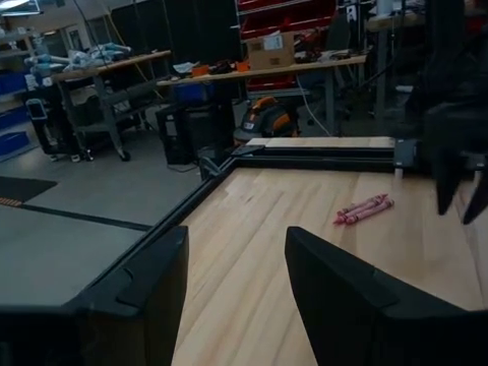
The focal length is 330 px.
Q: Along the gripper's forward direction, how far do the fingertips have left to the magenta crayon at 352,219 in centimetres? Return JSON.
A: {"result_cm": 32.2}
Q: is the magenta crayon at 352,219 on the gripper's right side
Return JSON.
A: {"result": true}
